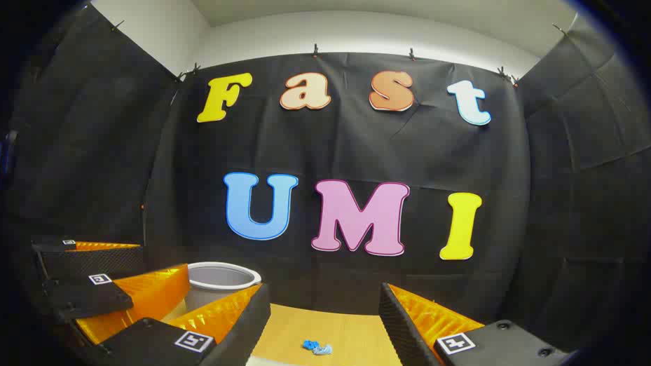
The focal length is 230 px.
Camera distance of the spot at (232, 245)?
approx. 861mm
Camera distance of the spot at (490, 116)?
approx. 839mm
Camera distance of the spot at (333, 311)?
approx. 753mm
